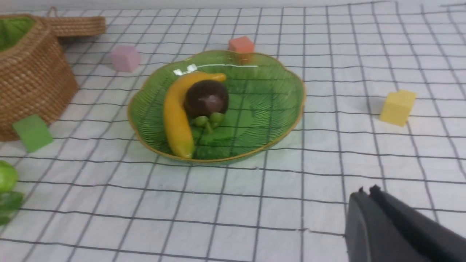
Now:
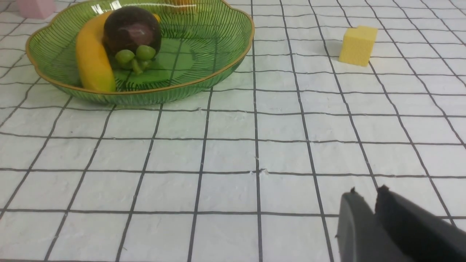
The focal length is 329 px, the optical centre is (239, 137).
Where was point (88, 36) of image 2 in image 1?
[171, 103]
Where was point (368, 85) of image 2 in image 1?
[402, 147]
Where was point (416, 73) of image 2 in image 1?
[449, 135]
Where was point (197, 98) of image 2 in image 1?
[255, 156]
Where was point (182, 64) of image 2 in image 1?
[243, 121]
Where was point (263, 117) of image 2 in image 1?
[308, 177]
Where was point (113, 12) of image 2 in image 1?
[194, 85]
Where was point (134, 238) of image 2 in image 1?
out of view
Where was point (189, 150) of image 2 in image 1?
[248, 206]
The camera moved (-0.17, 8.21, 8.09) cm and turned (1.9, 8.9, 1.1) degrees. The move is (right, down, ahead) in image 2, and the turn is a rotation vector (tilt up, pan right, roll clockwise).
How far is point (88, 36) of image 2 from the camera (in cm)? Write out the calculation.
Match in image 1: (171, 103)
Lens distortion: small
Corrected for the turn = (171, 103) rotated by (-1.9, -8.9, -1.1) degrees = (115, 115)
Parallax in y = 115 − 36 = 79 px
Pixels from centre = 115 − 137 = -22 px
Depth = (focal length × move down − pixels from centre × move ahead) ÷ parallax = (329 × 8.21 − (-22) × 8.09) ÷ 79 = (2701.09 − (-177.98)) ÷ 79 = 2879.07 ÷ 79 = 36.4 cm
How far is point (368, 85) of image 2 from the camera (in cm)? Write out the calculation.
Match in image 1: (402, 147)
Lens distortion: small
Corrected for the turn = (402, 147) rotated by (-1.9, -8.9, -1.1) degrees = (343, 155)
Parallax in y = 155 − 85 = 70 px
Pixels from centre = 155 − 137 = 18 px
Depth = (focal length × move down − pixels from centre × move ahead) ÷ parallax = (329 × 8.21 − 18 × 8.09) ÷ 70 = (2701.09 − 145.62) ÷ 70 = 2555.47 ÷ 70 = 36.5 cm
